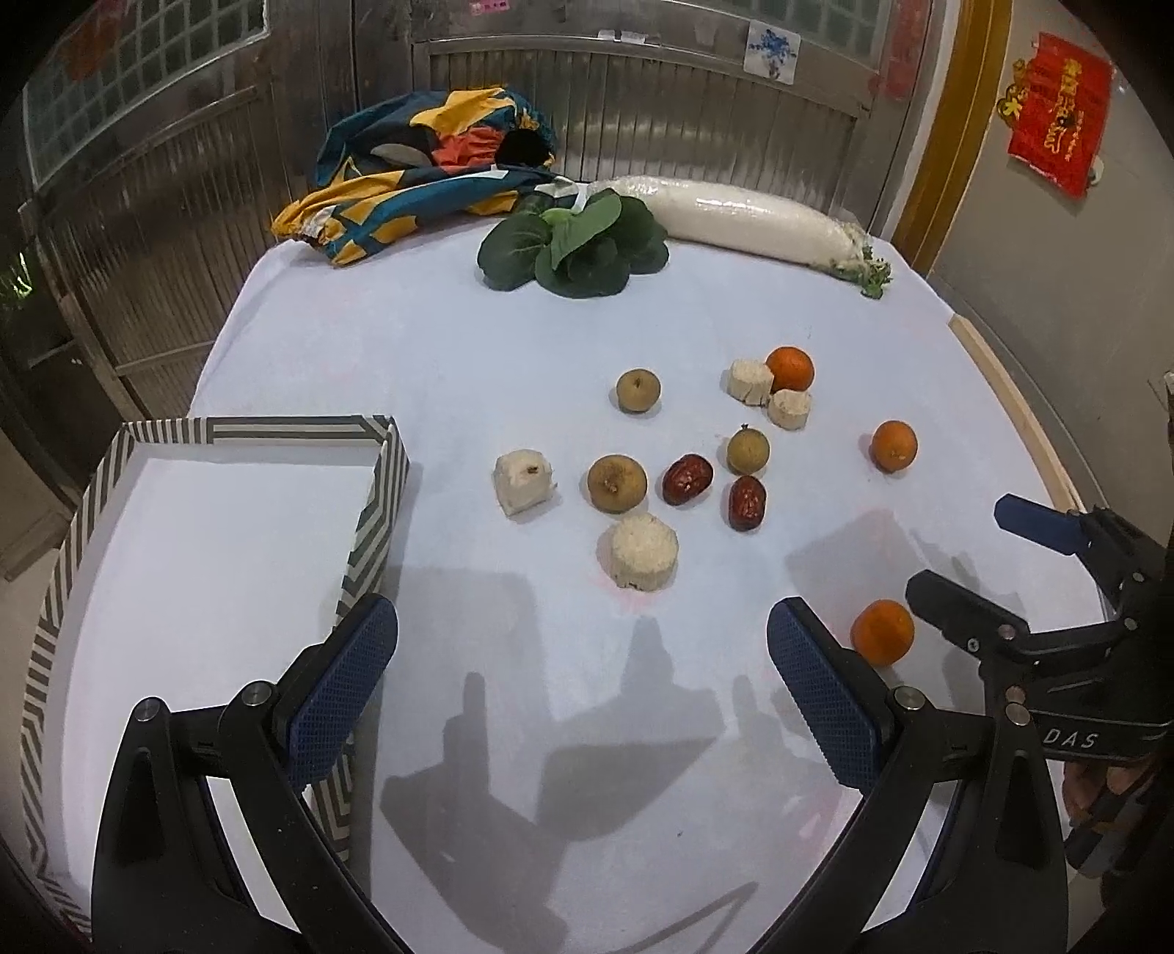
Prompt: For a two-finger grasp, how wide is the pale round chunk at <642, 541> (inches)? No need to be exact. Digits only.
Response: 1

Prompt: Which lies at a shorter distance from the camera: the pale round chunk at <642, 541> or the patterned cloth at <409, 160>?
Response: pale round chunk

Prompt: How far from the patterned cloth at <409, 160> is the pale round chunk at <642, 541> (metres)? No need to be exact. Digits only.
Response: 0.51

